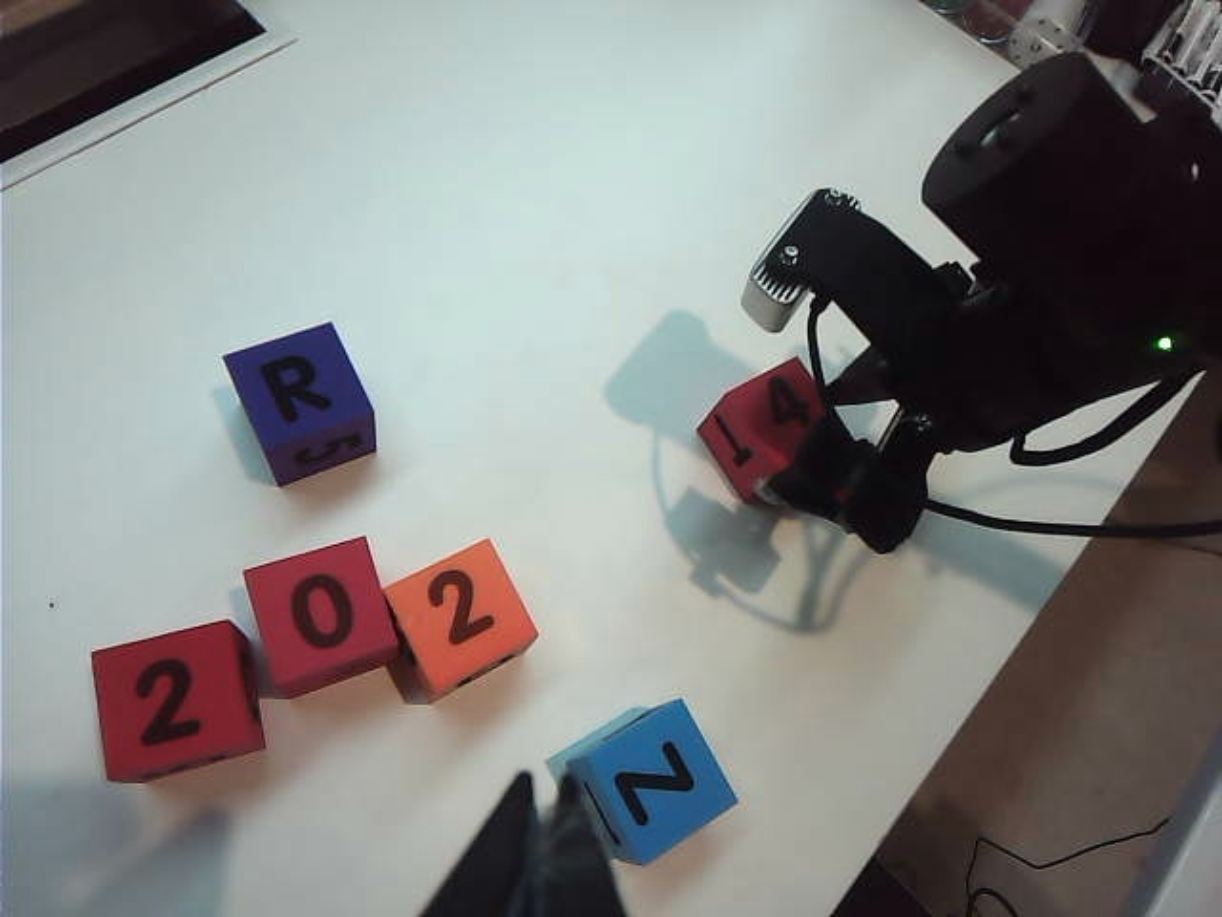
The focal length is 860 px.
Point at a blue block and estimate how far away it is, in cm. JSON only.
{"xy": [302, 396], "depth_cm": 39.4}
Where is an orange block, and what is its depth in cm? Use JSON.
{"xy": [461, 612], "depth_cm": 37.7}
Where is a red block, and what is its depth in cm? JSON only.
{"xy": [176, 692], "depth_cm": 34.0}
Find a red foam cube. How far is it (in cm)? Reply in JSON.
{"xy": [753, 430], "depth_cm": 44.6}
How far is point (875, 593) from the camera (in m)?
0.485
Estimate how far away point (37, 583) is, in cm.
38.7
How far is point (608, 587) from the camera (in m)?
0.450
